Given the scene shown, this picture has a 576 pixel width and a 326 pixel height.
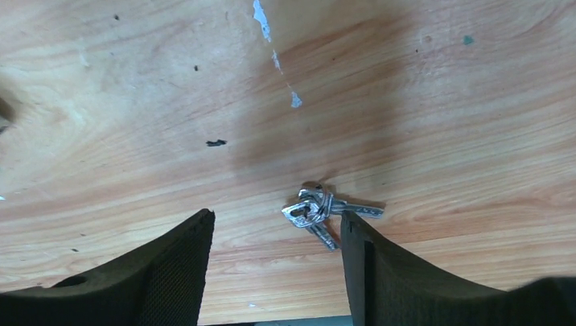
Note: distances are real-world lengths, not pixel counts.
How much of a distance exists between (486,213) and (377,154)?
60 millimetres

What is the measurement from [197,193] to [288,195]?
1.85 inches

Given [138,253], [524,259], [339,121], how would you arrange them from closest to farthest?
[138,253] → [339,121] → [524,259]

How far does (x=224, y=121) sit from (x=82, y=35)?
6.4 centimetres

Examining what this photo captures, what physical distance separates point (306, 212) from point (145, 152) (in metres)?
0.083

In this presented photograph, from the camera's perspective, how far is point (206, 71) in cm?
13.9

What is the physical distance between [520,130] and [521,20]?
0.138ft

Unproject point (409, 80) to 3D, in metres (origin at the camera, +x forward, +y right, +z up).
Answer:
(0.129, 0.045, 0.030)

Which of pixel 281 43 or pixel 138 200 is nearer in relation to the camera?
pixel 281 43

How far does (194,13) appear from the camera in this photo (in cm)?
12.7

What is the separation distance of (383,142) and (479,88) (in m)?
0.040

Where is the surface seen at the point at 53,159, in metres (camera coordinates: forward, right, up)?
(0.178, -0.121, 0.002)

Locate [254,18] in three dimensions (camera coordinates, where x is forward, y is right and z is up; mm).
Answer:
(125, -12, 52)

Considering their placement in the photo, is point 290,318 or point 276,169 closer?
point 276,169

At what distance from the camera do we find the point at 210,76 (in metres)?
0.140

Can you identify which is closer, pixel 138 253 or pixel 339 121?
pixel 138 253

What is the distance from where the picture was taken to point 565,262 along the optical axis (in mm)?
166

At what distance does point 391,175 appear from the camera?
153 millimetres

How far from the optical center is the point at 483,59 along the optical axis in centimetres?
12.1

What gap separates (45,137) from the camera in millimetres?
170

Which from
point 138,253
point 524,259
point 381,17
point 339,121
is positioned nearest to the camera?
point 138,253

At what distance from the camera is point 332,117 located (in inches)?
5.57

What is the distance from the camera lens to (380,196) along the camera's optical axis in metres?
0.160
